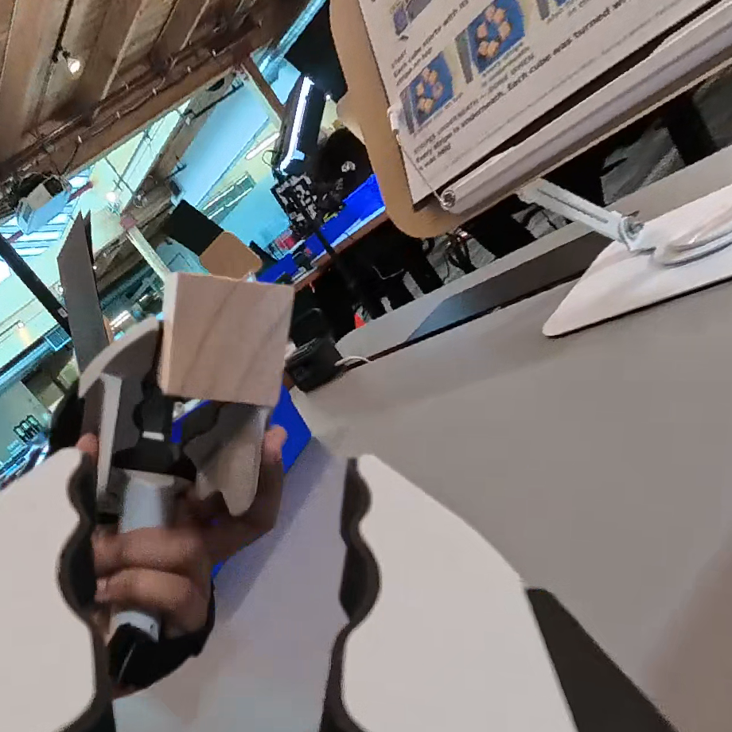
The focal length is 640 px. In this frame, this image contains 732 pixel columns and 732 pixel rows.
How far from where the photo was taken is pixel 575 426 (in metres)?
0.428

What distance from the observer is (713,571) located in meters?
0.269

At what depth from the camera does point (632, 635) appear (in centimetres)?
25.8

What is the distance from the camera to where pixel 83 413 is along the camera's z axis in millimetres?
256

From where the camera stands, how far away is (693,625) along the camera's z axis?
0.820 feet

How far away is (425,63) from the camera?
0.537 meters
